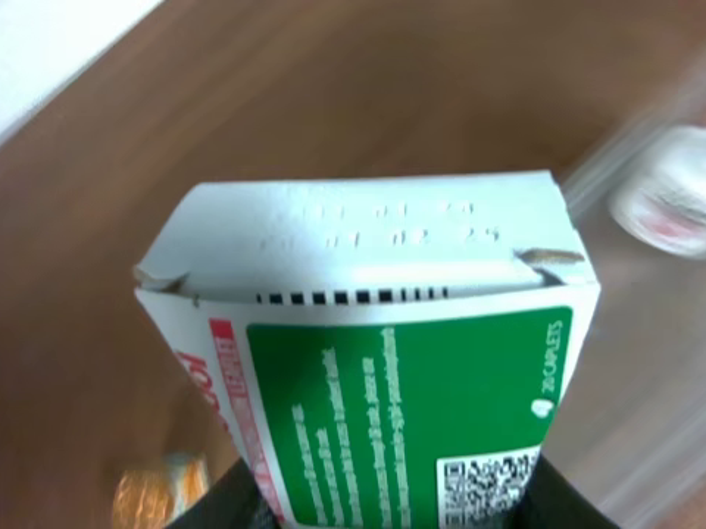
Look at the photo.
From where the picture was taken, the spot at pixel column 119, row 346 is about 406 mm away.
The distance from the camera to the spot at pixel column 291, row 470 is 62 mm.
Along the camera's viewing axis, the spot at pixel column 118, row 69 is 467 mm out.
